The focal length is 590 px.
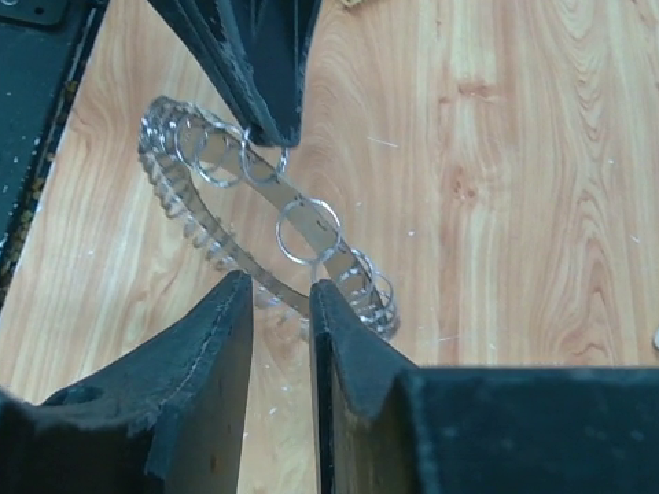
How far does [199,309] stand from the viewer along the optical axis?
120 millimetres

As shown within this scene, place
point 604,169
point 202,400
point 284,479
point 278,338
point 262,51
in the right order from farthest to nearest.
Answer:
point 604,169 > point 278,338 > point 284,479 > point 262,51 > point 202,400

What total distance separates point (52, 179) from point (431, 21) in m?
0.314

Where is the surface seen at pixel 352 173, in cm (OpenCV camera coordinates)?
(1.5, -5.1, 40.6)

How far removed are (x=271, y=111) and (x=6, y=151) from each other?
0.252 meters

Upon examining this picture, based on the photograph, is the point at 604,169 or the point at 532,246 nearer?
the point at 532,246

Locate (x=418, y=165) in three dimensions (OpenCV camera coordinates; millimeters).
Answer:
(63, -59, 421)

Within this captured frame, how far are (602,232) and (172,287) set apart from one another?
307 millimetres

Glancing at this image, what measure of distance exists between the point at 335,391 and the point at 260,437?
270 mm

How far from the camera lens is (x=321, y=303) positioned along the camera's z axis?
0.122m

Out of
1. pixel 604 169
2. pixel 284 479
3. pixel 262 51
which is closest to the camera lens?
pixel 262 51

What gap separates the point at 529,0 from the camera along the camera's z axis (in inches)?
19.97

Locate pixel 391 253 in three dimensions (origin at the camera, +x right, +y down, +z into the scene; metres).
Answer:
(0.041, 0.004, 0.391)

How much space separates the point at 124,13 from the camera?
40.9cm

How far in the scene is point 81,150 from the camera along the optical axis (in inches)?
14.39

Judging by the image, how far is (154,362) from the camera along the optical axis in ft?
0.295

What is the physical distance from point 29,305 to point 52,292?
0.014m

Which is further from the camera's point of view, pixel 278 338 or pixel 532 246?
pixel 532 246

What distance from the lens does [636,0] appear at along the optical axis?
1.769 ft

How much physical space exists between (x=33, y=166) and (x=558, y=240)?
0.357 metres

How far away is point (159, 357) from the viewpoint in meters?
0.093

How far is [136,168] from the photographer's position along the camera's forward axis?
0.371 meters

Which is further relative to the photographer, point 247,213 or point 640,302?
point 640,302
